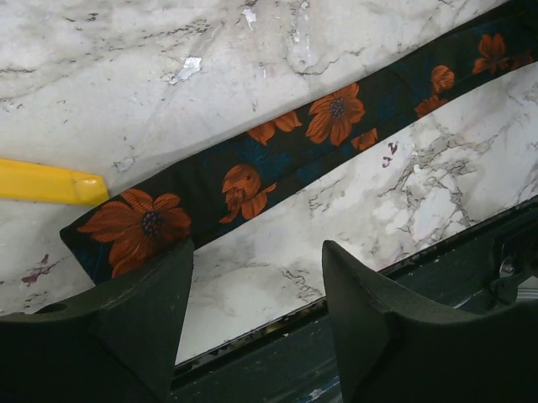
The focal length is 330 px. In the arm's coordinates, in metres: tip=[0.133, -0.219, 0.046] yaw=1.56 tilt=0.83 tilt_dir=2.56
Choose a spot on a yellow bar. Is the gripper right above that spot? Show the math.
Yellow bar: pixel (25, 180)
Going straight down, the gripper lands at: (228, 230)
Gap right in the image ≈ -0.084 m
Gap up in the image ≈ 0.032 m
Image right, in the arm's axes = (cos(yaw), sin(yaw)) = (cos(1.56), sin(1.56)) = (0.011, 1.000)
Image up, in the arm's axes = (-sin(yaw), cos(yaw)) = (-1.000, 0.011)
Move = gap right · image right + gap up · image up = -0.084 · (0.011, 1.000) + 0.032 · (-1.000, 0.011) = (-0.033, -0.084) m
Target = tip + move = (0.133, -0.219) + (-0.033, -0.084) = (0.100, -0.303) m
Distance to move = √((-0.033)² + (-0.084)²) = 0.090 m
Lined up (within 0.02 m)? 0.090 ≥ 0.02, so no
